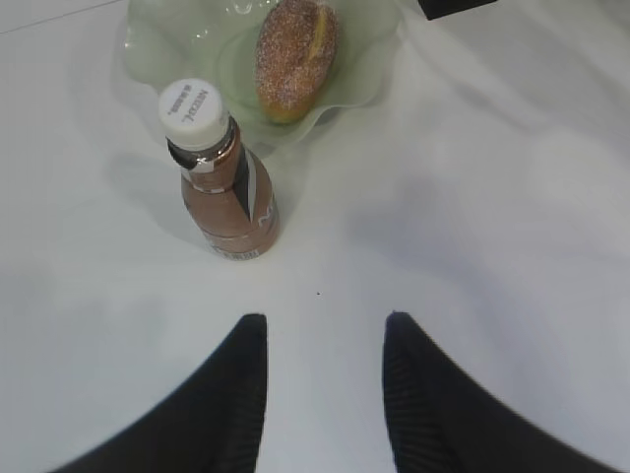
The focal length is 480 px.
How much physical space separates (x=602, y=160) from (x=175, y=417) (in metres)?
0.410

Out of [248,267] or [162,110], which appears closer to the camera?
[162,110]

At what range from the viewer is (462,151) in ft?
1.304

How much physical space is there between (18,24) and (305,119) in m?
0.308

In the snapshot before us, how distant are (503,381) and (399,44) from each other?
294 millimetres

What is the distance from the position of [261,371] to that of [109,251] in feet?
0.999

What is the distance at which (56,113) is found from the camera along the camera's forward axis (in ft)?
1.385

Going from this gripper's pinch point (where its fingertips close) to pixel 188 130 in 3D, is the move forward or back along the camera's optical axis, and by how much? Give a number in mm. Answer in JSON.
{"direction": "forward", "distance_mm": 102}

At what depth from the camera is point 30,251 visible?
37.7cm

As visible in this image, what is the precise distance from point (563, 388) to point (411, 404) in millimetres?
290

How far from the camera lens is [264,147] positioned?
1.330 feet

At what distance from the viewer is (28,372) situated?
0.344 m

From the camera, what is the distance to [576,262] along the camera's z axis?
1.180 feet

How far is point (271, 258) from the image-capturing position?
1.208 ft

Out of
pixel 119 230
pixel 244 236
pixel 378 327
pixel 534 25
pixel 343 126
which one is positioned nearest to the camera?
pixel 244 236

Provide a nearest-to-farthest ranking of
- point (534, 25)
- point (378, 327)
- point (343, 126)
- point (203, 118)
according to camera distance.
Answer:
point (203, 118) < point (378, 327) < point (343, 126) < point (534, 25)

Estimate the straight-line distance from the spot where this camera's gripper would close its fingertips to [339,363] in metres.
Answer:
0.229

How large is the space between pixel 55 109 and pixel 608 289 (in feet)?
1.526

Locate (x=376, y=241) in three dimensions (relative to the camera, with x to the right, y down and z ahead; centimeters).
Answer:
(4.7, 1.6, 37.1)

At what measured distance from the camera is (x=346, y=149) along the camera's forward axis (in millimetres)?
402

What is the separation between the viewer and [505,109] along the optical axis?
1.347ft

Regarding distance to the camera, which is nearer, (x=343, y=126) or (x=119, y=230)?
(x=119, y=230)

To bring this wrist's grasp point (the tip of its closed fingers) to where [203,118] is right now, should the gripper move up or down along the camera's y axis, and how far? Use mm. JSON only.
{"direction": "up", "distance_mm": 79}

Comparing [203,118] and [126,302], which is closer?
[203,118]

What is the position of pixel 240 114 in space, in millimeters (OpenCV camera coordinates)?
(-64, -90, 412)

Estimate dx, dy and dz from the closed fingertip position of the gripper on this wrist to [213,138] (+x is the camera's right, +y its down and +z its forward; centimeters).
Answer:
(-5.2, -7.1, 11.4)

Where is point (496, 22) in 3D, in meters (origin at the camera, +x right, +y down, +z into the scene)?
(0.165, -0.181, 0.446)
